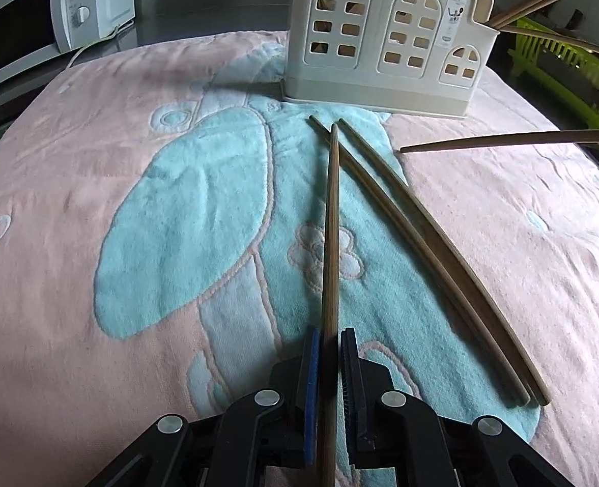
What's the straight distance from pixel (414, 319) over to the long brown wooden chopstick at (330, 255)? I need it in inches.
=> It's about 2.0 in.
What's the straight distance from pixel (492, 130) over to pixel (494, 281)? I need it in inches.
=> It's about 8.3 in.
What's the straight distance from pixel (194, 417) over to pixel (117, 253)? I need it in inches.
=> It's about 3.6 in.
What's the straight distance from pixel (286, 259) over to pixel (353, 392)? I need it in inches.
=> It's about 3.3 in.
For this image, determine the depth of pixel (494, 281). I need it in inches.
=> Depth: 6.0 in.
